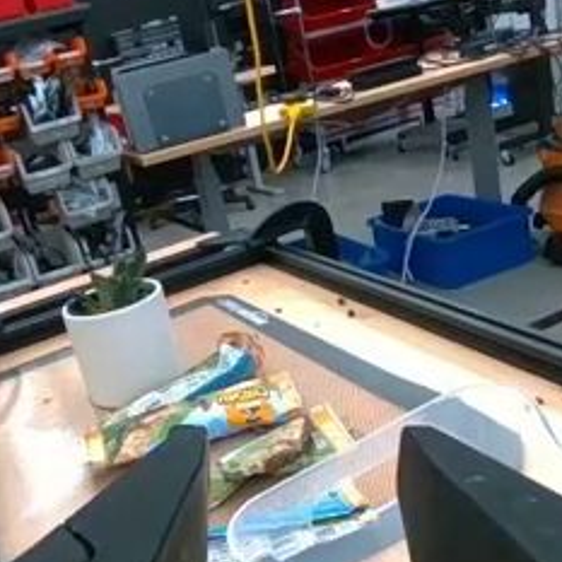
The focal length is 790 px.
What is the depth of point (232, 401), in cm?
49.2
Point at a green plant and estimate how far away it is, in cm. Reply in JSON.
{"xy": [116, 290], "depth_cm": 56.7}
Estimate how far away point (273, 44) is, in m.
4.566
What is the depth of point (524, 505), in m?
0.080
